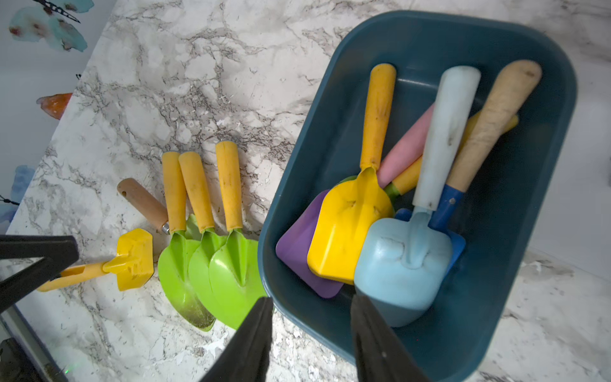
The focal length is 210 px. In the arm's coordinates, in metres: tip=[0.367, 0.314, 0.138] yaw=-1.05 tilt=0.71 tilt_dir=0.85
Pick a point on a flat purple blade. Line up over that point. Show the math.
Flat purple blade: pixel (298, 251)
Spot straight below the gripper: (337, 275)
Error right in the picture ≈ -0.036 m
Error up in the picture ≈ 0.018 m
Picture right, in the arm's axes = (cos(yaw), sin(yaw)) = (cos(-1.05), sin(-1.05)) = (0.498, -0.867)
Picture up, in the arm's axes = (-sin(yaw), cos(yaw)) = (0.867, 0.498)
Move = error right · picture right + error up · picture up = -0.036 · (0.498, -0.867) + 0.018 · (0.867, 0.498) = (-0.002, 0.040) m
Goal = tip + move = (0.367, 0.314) + (-0.002, 0.040) = (0.365, 0.354) m
Distance to move = √((-0.002)² + 0.040²) = 0.040 m
Lined up already (within 0.02 m)? 0.040 ≥ 0.02, so no
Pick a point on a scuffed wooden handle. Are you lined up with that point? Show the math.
Scuffed wooden handle: pixel (496, 112)
Spot straight below the gripper: (337, 275)
Error right in the picture ≈ 0.118 m
Error up in the picture ≈ 0.112 m
Picture right, in the arm's axes = (cos(yaw), sin(yaw)) = (cos(-1.05), sin(-1.05)) = (0.498, -0.867)
Picture up, in the arm's axes = (-sin(yaw), cos(yaw)) = (0.867, 0.498)
Move = error right · picture right + error up · picture up = 0.118 · (0.498, -0.867) + 0.112 · (0.867, 0.498) = (0.156, -0.047) m
Goal = tip + move = (0.367, 0.314) + (0.156, -0.047) = (0.523, 0.267) m
Distance to move = √(0.156² + (-0.047)²) = 0.163 m
Lined up (within 0.02 m)? 0.163 ≥ 0.02, so no
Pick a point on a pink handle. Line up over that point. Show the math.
Pink handle: pixel (407, 149)
Spot straight below the gripper: (337, 275)
Error right in the picture ≈ 0.063 m
Error up in the picture ≈ 0.101 m
Picture right, in the arm's axes = (cos(yaw), sin(yaw)) = (cos(-1.05), sin(-1.05)) = (0.498, -0.867)
Picture up, in the arm's axes = (-sin(yaw), cos(yaw)) = (0.867, 0.498)
Move = error right · picture right + error up · picture up = 0.063 · (0.498, -0.867) + 0.101 · (0.867, 0.498) = (0.119, -0.004) m
Goal = tip + move = (0.367, 0.314) + (0.119, -0.004) = (0.486, 0.310) m
Distance to move = √(0.119² + (-0.004)²) = 0.119 m
Lined up already (within 0.02 m)? 0.119 ≥ 0.02, so no
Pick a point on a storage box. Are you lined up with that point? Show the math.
Storage box: pixel (507, 255)
Spot straight below the gripper: (337, 275)
Error right in the picture ≈ 0.109 m
Error up in the picture ≈ 0.022 m
Picture right, in the arm's axes = (cos(yaw), sin(yaw)) = (cos(-1.05), sin(-1.05)) = (0.498, -0.867)
Picture up, in the arm's axes = (-sin(yaw), cos(yaw)) = (0.867, 0.498)
Move = error right · picture right + error up · picture up = 0.109 · (0.498, -0.867) + 0.022 · (0.867, 0.498) = (0.073, -0.084) m
Goal = tip + move = (0.367, 0.314) + (0.073, -0.084) = (0.440, 0.230) m
Distance to move = √(0.073² + (-0.084)²) = 0.111 m
Lined up (within 0.02 m)? 0.111 ≥ 0.02, so no
